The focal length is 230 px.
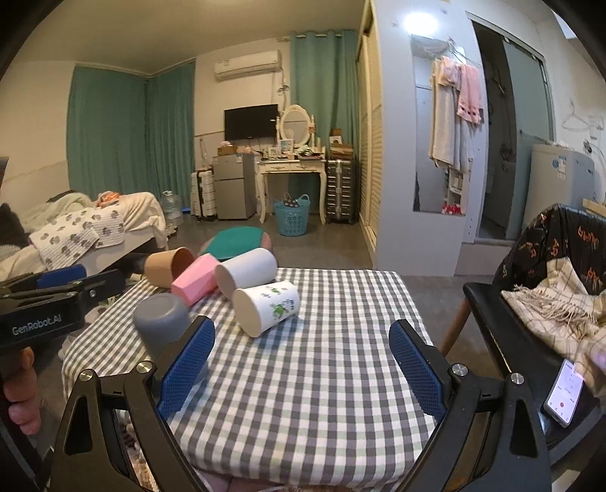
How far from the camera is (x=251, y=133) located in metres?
2.611

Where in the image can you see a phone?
(564, 394)

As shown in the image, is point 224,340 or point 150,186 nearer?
point 224,340

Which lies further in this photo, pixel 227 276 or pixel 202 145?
pixel 202 145

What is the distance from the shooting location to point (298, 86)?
232.5cm

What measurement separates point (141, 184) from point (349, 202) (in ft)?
10.147

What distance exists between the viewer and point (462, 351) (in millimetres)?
828

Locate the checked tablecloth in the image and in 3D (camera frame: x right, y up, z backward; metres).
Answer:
(341, 355), at (0.048, -0.129, -0.275)

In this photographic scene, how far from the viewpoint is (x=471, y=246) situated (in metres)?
1.320

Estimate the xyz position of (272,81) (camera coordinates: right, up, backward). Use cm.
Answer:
(-38.5, 218.9, -234.4)

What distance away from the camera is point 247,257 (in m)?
0.407

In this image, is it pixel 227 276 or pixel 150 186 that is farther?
pixel 150 186

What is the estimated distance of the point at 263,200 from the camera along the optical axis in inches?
103.28

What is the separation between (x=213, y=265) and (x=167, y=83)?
3882mm

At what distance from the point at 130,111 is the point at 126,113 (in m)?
0.101

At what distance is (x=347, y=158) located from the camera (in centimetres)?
230.2

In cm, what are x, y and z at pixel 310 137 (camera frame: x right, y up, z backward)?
(7.9, 138.3, -250.7)

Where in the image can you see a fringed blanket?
(553, 306)

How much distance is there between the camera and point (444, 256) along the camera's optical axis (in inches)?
53.79

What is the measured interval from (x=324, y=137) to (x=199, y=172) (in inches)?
62.46
